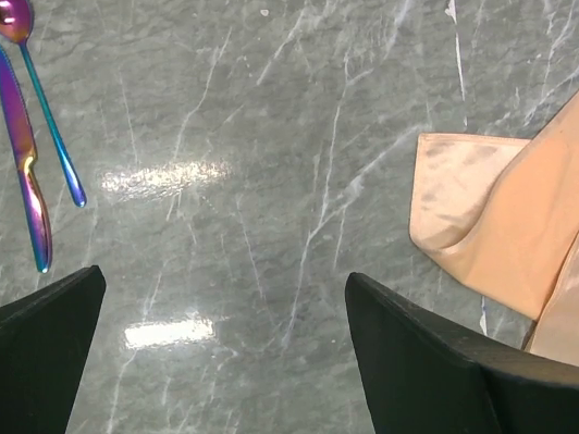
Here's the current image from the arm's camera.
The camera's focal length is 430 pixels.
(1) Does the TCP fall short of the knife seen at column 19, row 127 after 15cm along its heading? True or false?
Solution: true
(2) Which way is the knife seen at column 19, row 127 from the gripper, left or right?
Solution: left
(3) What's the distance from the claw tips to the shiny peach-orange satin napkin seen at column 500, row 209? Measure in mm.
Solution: 364mm
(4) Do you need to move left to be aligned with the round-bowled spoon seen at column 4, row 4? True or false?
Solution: true
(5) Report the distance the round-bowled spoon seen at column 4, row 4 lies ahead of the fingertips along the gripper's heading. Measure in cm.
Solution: 29.0cm
